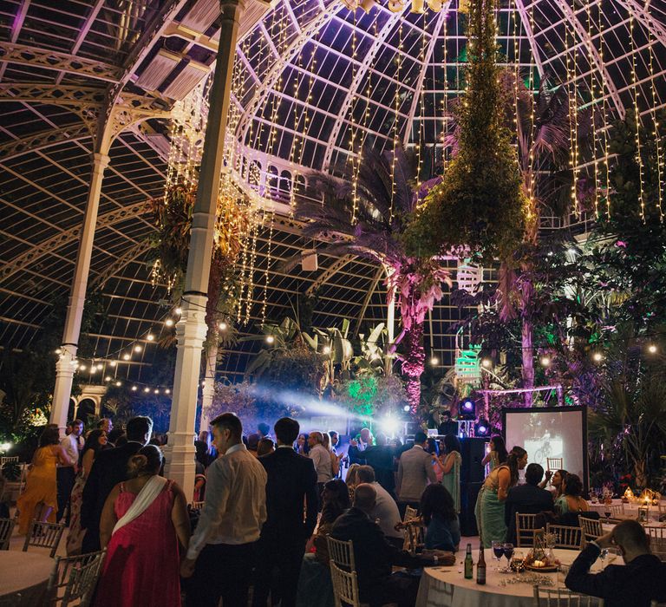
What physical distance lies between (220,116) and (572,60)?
18835mm

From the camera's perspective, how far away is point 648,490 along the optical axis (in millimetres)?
9859

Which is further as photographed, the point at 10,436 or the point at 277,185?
the point at 277,185

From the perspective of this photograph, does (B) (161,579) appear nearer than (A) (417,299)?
Yes

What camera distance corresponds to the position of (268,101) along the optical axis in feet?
74.9

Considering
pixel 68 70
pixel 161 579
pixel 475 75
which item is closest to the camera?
pixel 161 579

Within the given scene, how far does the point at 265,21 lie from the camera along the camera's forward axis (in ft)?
61.4

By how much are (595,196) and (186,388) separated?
39.5 ft

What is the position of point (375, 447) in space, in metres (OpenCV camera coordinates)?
(0.62, 2.08, 9.88)

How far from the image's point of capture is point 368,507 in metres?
4.85

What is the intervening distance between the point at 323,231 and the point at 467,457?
318 inches

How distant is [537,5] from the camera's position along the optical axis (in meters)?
22.0

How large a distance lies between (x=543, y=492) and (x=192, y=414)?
12.0 feet

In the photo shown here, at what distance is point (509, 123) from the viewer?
15633 millimetres

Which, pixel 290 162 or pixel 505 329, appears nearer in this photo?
pixel 505 329

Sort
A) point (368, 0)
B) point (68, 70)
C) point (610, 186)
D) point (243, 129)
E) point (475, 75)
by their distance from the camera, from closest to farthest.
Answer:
point (475, 75)
point (368, 0)
point (68, 70)
point (610, 186)
point (243, 129)

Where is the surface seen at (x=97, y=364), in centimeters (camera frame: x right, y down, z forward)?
(-1067, 277, 3100)

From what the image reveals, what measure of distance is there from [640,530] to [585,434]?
27.6ft

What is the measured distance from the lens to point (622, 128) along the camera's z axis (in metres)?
14.6

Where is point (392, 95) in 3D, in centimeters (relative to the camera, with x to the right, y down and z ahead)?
(221, -773, 2547)

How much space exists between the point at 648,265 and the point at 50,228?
1967 centimetres

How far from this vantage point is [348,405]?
20.1m

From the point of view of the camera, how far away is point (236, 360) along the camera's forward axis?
35125 mm
